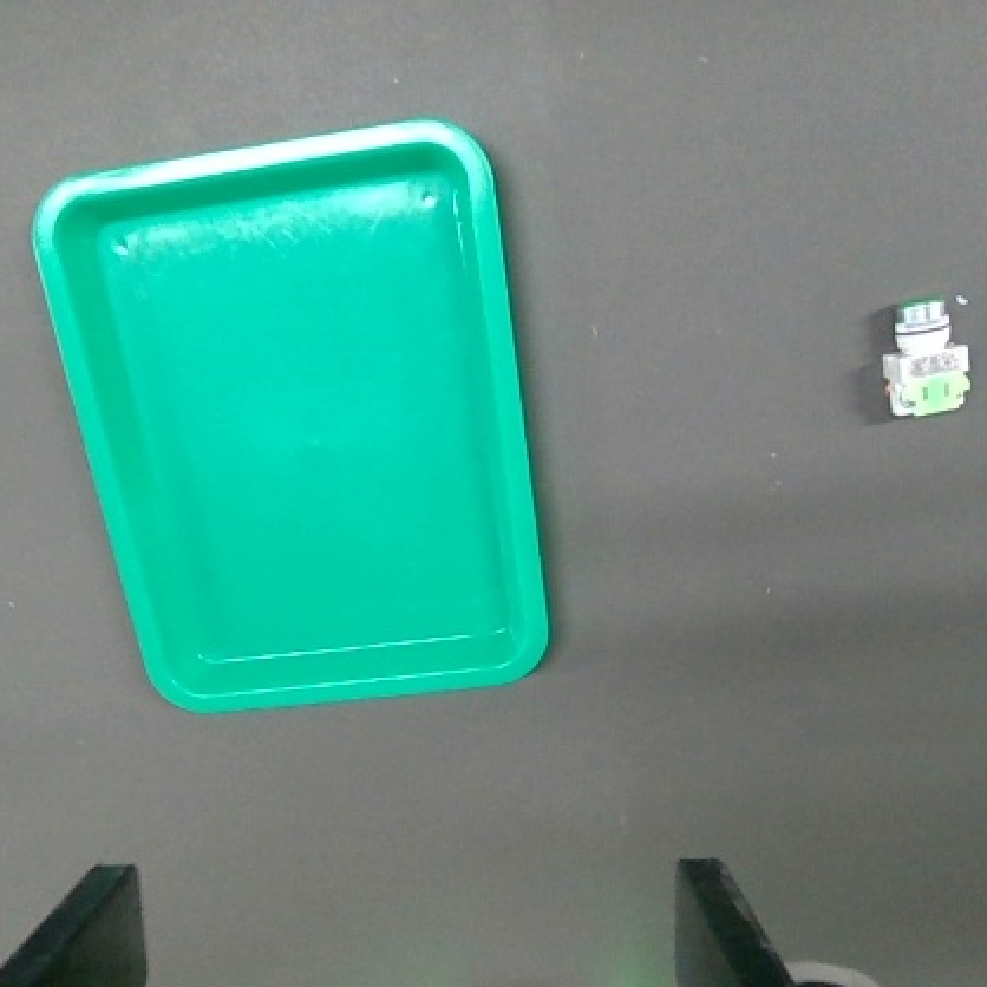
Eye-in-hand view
To fit around the green tray, the fingers should spread 262 millimeters.
In camera coordinates, the green tray has a depth of 546 millimeters.
